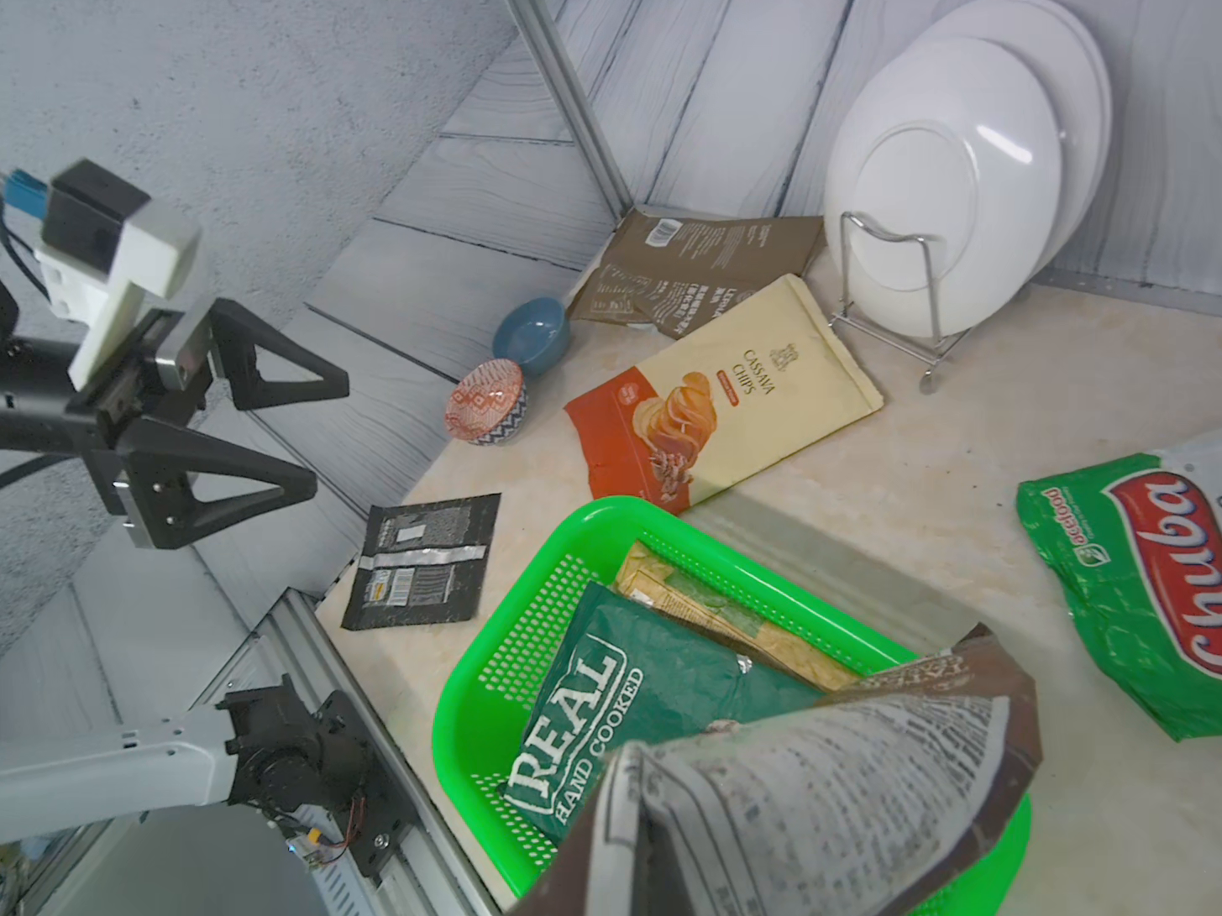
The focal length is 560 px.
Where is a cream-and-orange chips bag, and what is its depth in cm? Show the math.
Pixel: (758, 384)
Endpoints: (590, 484), (837, 338)
Apparent size = √((837 - 590)² + (484 - 338)²) = 287 px
Actual size ≈ 28.5 cm
Distance from the camera = focal length × actual size / apparent size = 560 × 28.5 / 287 = 55.6 cm
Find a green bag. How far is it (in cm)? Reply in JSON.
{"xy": [647, 682], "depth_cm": 42.0}
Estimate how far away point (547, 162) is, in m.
0.772
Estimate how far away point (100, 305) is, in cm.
25.9
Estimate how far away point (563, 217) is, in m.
0.811
